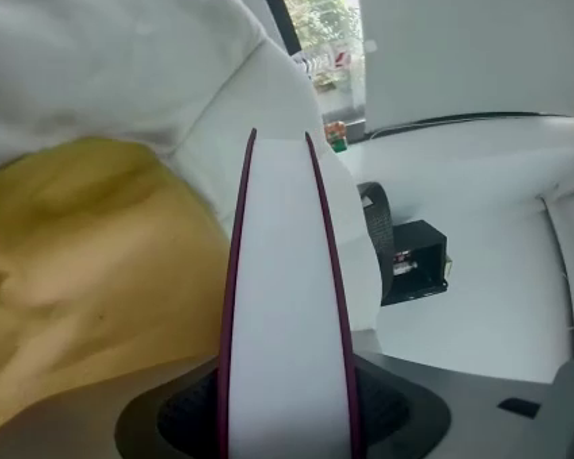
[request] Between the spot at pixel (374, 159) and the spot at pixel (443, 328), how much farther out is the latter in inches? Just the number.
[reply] 19
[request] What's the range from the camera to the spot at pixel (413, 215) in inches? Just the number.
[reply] 56
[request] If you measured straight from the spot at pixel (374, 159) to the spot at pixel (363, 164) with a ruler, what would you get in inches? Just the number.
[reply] 2
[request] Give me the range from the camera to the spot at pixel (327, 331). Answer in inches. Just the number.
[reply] 3
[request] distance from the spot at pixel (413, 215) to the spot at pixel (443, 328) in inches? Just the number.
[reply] 42
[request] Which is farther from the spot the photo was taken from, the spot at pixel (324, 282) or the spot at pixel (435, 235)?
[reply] spot at pixel (435, 235)
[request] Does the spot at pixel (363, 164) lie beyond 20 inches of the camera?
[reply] yep
